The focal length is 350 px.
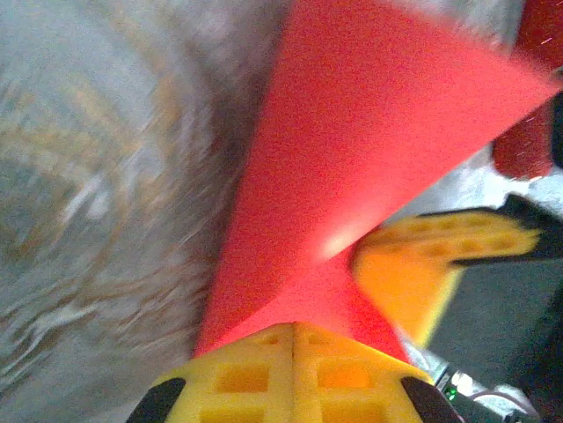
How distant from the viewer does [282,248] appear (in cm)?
8.1

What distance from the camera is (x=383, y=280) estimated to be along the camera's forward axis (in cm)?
13.0

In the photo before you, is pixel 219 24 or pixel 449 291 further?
pixel 449 291

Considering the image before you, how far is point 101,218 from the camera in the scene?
6.4 centimetres

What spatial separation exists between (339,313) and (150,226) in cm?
9.9

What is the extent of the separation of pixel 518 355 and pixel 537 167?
0.172 m

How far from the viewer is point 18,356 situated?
6.0 cm

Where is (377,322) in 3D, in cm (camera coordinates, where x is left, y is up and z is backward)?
(-4.1, -4.9, -15.5)

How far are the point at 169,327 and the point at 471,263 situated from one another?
3.73 inches

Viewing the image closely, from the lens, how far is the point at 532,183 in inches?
21.94

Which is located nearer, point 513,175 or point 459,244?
point 459,244

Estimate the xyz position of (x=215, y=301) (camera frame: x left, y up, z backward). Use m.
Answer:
(0.018, -0.023, -0.088)

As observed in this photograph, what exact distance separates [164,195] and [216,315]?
3.5cm

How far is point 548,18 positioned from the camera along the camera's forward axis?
19.3 cm

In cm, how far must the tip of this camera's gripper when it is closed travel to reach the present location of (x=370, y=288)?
5.3

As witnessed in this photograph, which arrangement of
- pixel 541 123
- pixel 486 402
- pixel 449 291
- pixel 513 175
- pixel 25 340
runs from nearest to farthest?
pixel 25 340 → pixel 449 291 → pixel 541 123 → pixel 513 175 → pixel 486 402

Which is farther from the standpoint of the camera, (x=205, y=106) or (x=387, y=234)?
(x=387, y=234)

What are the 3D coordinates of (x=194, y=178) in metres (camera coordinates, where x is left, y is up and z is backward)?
(0.020, 0.007, -0.076)

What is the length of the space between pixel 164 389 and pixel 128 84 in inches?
2.12

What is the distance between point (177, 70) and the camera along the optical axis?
0.217ft

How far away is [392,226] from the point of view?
0.148m

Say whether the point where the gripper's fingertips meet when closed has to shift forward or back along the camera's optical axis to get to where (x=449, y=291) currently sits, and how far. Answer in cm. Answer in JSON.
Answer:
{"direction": "forward", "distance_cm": 2.2}

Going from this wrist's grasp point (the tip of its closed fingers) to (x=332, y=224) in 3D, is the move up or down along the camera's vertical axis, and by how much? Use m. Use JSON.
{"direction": "up", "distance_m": 0.032}

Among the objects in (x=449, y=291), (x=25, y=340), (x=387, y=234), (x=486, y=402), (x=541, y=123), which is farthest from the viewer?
(x=486, y=402)

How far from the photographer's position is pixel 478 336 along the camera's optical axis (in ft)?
0.394

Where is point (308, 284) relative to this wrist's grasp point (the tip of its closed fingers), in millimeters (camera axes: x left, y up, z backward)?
(-7, 9, -31)

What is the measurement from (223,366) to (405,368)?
0.118 ft
